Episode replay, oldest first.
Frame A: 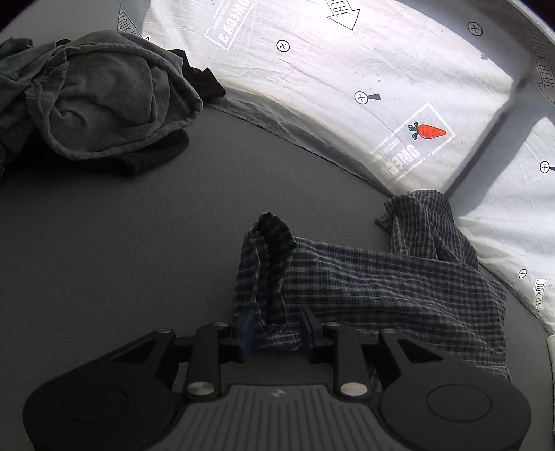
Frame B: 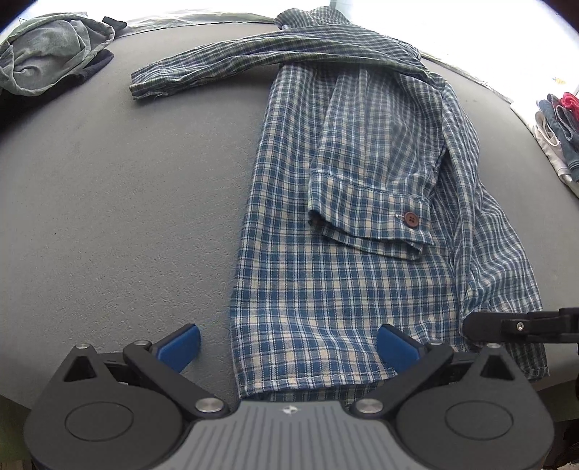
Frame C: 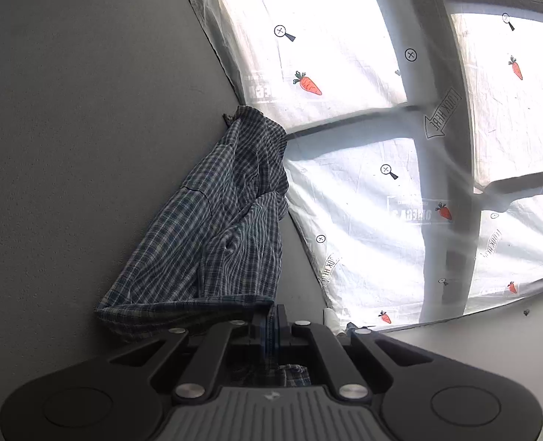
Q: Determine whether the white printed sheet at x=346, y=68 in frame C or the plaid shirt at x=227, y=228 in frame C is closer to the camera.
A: plaid shirt
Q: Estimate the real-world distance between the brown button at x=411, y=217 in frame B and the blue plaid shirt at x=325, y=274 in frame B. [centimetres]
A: 8.4
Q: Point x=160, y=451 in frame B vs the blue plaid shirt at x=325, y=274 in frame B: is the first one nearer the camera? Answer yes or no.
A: yes
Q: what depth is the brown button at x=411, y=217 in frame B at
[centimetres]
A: 19.1
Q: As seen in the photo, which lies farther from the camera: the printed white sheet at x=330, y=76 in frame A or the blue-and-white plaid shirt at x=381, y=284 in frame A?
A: printed white sheet
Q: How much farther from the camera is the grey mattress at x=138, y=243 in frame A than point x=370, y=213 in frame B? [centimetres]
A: 4.9
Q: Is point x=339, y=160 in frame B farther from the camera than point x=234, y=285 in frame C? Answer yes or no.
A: no
